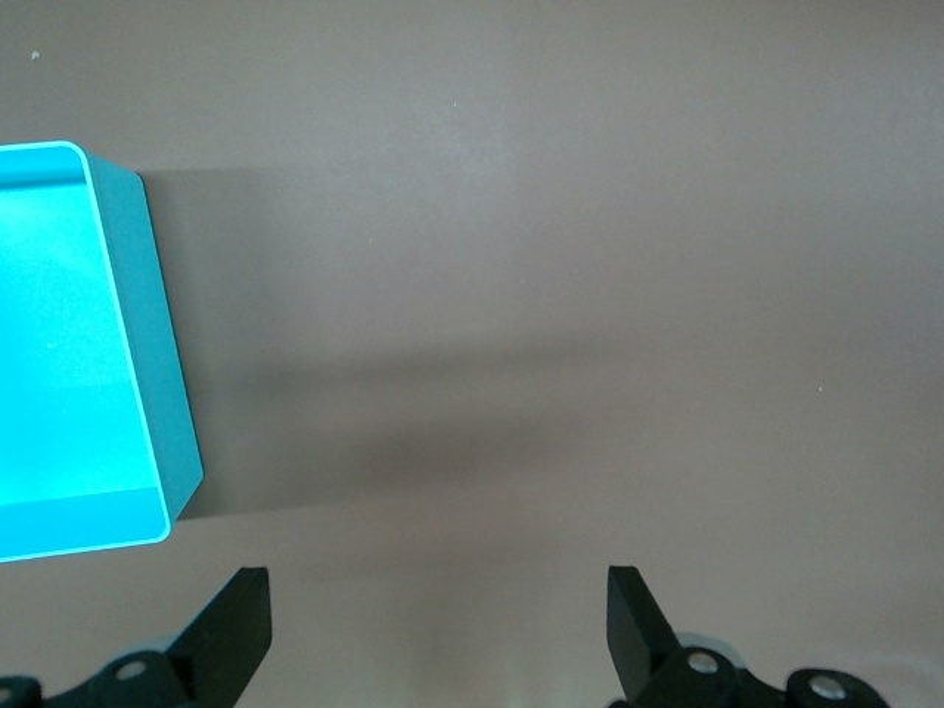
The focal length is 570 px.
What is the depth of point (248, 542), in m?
0.59
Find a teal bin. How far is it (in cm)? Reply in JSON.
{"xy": [99, 456], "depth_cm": 56.2}
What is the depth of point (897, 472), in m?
0.64
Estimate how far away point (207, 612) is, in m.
0.12
